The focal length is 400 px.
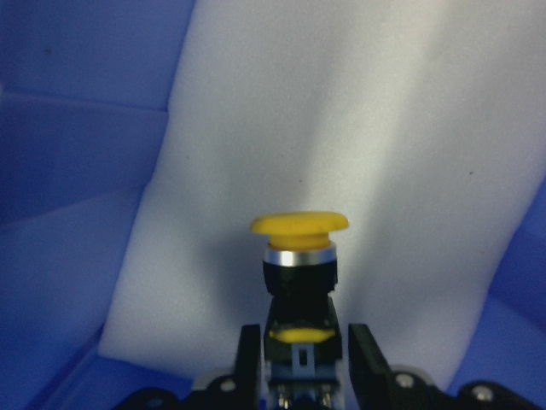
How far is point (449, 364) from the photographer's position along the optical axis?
0.659 feet

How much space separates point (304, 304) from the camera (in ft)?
0.457

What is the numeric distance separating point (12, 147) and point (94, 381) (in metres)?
0.139

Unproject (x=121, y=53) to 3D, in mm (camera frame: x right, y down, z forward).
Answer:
(-46, -46, 120)

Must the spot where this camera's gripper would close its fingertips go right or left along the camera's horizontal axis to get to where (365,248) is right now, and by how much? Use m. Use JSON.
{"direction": "right", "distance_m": 0.032}

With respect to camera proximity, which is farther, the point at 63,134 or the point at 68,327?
the point at 68,327

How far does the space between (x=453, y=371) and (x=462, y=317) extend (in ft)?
0.098

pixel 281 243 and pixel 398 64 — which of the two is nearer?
pixel 281 243

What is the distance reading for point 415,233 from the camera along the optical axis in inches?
7.44

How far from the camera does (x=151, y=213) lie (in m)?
0.186

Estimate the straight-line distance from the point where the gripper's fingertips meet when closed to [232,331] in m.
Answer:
0.050

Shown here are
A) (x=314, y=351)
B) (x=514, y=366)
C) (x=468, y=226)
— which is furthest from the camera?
(x=468, y=226)

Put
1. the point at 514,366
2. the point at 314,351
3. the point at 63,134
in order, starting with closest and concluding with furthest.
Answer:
the point at 63,134, the point at 314,351, the point at 514,366

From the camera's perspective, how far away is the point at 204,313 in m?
0.196

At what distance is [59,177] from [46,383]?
0.295ft

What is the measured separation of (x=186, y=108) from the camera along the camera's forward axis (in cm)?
17.7

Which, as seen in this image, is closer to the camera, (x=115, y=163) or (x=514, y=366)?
(x=115, y=163)

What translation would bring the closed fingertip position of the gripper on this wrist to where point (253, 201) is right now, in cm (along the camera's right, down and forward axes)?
(-2.2, -5.9, 2.6)

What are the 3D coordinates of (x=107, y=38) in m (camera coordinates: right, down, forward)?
(-0.046, -0.046, 0.109)

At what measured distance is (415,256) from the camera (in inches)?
7.53

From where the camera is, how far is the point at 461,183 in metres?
0.184

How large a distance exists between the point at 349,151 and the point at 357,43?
0.047 meters

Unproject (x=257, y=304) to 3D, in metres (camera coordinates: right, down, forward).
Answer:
(-0.009, 0.049, 0.195)

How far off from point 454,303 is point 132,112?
17.0cm

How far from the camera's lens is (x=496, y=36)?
0.562ft

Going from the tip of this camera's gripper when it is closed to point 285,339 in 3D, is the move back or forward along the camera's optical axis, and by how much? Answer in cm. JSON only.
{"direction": "back", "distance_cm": 2.2}

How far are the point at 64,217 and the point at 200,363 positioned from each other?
115mm
